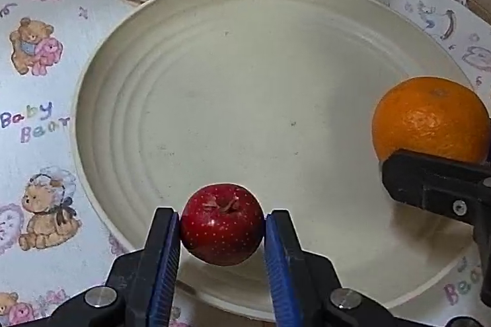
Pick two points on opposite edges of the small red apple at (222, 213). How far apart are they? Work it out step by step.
Real size: about 2.6 cm
Endpoints: (222, 183), (222, 266)
Size in the image = 266 - 183 = 83 px
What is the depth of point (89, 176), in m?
0.146
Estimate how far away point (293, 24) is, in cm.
23.3
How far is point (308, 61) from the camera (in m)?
0.217
